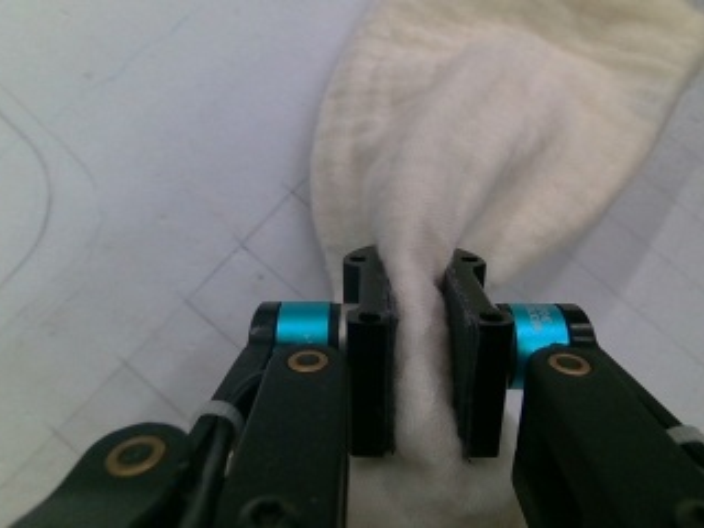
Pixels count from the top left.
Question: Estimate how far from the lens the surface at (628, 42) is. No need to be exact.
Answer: 12 centimeters

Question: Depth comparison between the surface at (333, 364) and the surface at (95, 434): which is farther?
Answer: the surface at (95, 434)

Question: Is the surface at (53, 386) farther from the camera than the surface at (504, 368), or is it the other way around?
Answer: the surface at (53, 386)

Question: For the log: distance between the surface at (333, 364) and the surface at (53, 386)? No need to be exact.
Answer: 8 centimeters

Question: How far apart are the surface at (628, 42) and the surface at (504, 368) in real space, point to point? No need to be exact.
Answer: 9 centimeters

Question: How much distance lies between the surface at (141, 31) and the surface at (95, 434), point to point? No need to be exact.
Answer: 11 centimeters

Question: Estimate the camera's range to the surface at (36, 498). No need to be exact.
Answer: 10 centimeters

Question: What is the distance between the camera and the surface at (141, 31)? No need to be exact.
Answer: 14 centimeters

